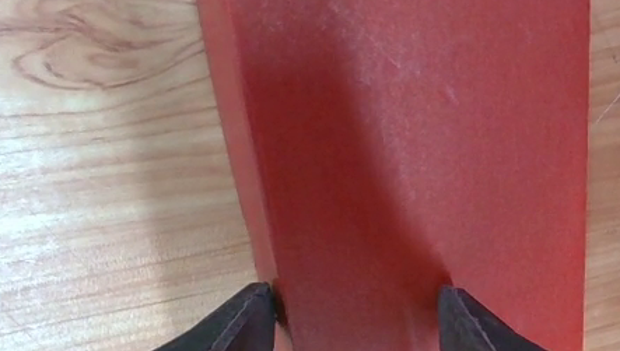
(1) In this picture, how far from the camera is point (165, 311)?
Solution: Approx. 156 mm.
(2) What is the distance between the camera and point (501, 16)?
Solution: Approx. 127 mm.
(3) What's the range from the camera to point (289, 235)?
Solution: Approx. 131 mm.
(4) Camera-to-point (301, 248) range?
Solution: Approx. 133 mm.
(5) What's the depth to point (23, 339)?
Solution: Approx. 149 mm.
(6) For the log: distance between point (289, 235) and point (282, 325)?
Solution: Approx. 26 mm.
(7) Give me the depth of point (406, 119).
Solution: Approx. 129 mm.
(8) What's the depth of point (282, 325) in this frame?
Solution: Approx. 143 mm.
